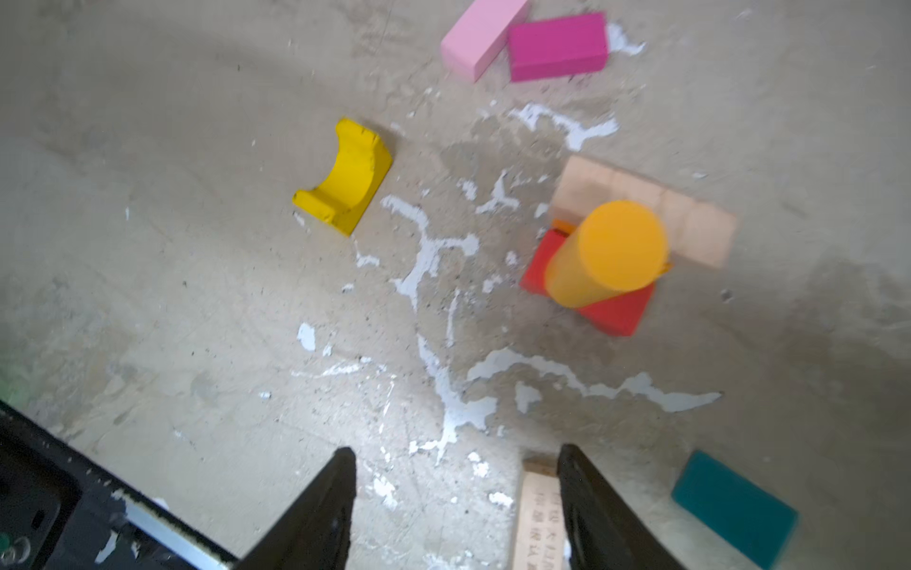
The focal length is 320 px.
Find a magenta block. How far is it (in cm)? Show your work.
Position in the image: (555, 48)
Opposite edges: (509, 53), (607, 40)
Size in pixels = sqrt((607 - 509)^2 + (53 - 40)^2) = 99 px
Physical size: about 6.1 cm
Depth = focal length * physical size / size in pixels = 320 * 6.1 / 99 = 19.7 cm
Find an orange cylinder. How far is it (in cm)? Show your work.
Position in the image: (608, 260)
Opposite edges: (590, 214), (616, 295)
Size in pixels = sqrt((616 - 590)^2 + (295 - 214)^2) = 85 px
Physical size: about 2.7 cm
Depth = focal length * physical size / size in pixels = 320 * 2.7 / 85 = 10.2 cm
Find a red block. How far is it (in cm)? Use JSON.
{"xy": [615, 315], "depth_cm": 16.2}
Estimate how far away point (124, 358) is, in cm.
21.6
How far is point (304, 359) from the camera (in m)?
0.205
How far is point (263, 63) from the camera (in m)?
0.238
